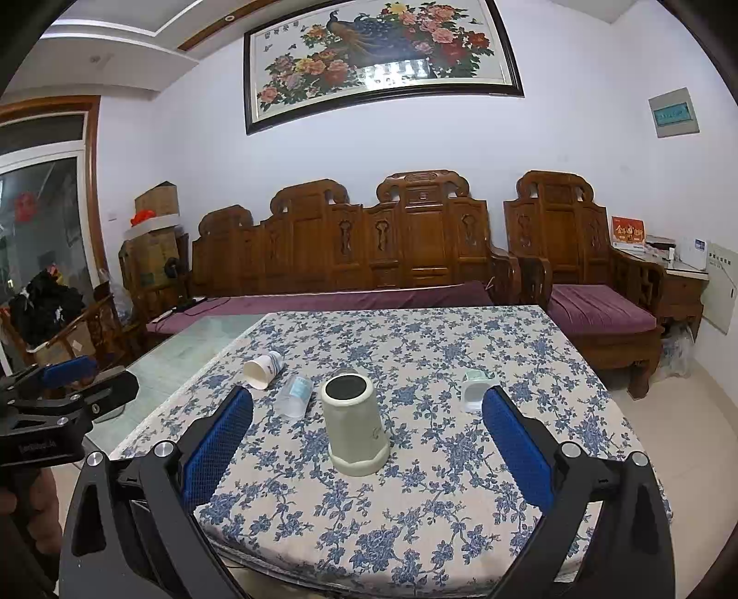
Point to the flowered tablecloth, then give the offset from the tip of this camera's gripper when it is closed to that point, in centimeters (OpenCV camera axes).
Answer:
[415,349], offset (11.5, 5.9, 55.2)

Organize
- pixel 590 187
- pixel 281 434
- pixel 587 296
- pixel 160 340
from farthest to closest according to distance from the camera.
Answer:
pixel 160 340 → pixel 590 187 → pixel 587 296 → pixel 281 434

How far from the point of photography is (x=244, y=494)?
320 millimetres

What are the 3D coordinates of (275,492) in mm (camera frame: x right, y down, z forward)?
(-130, 258, 327)

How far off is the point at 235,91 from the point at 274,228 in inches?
46.66

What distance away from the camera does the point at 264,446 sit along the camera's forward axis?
42.2 centimetres

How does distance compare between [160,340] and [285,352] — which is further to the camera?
[160,340]

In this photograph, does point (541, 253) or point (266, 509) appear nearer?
point (266, 509)

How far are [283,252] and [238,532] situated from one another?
5.397ft

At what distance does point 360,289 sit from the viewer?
5.358 ft

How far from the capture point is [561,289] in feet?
3.89

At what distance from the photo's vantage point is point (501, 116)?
1214 millimetres

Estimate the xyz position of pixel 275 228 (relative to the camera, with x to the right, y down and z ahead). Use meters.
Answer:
(-0.598, -0.529, 1.715)

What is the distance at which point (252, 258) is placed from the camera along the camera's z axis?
70.30 inches

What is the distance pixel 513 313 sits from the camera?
0.81 m

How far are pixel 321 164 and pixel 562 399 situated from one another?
168.4cm

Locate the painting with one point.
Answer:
(382, 55)

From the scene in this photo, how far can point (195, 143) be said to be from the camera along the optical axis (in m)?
1.67

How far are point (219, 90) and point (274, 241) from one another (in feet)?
4.55
